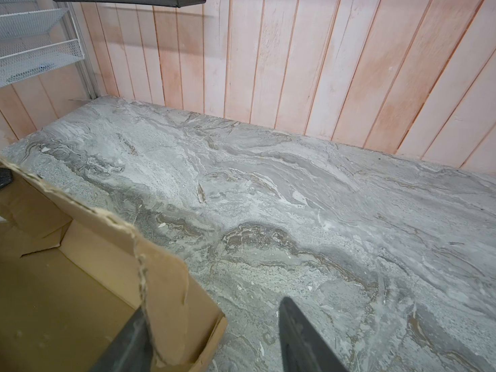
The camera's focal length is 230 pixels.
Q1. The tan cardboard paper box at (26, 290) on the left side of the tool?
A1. yep

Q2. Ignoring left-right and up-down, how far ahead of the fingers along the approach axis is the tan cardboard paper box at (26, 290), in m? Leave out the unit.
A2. 0.116

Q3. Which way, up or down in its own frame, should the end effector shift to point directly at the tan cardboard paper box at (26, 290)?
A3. down

